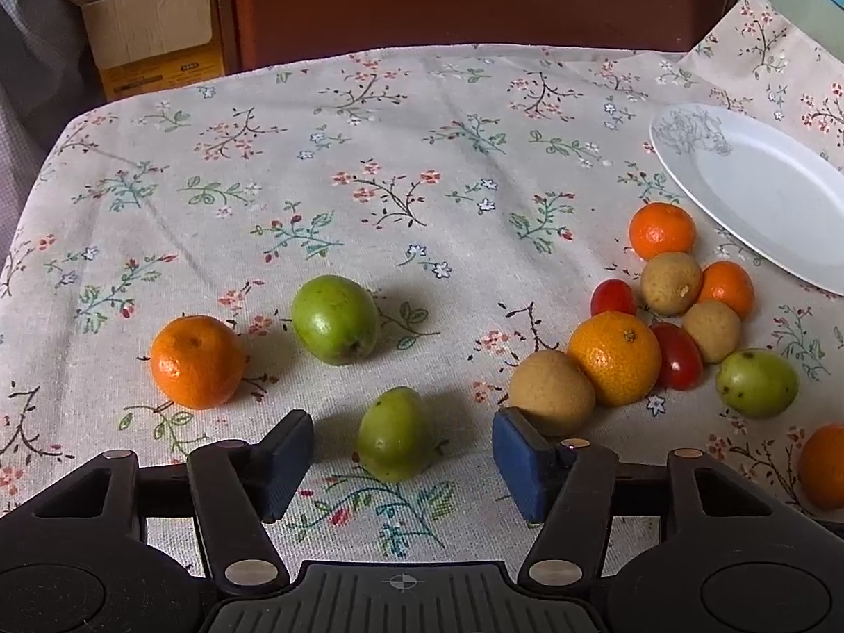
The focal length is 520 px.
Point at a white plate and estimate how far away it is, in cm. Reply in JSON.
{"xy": [756, 181], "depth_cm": 29.2}
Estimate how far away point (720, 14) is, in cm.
37.9
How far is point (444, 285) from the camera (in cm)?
22.0
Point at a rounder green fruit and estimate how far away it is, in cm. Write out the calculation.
Position in the image: (394, 436)
Opposite edges: (356, 448), (430, 423)
Size in the image = sqrt((430 - 356)^2 + (448 - 423)^2) = 78 px
Real size: about 2.3 cm
Depth = focal length * real size / size in the image = 520 * 2.3 / 78 = 15.3 cm
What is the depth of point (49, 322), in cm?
18.9
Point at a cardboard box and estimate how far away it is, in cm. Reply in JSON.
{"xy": [154, 37], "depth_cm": 40.2}
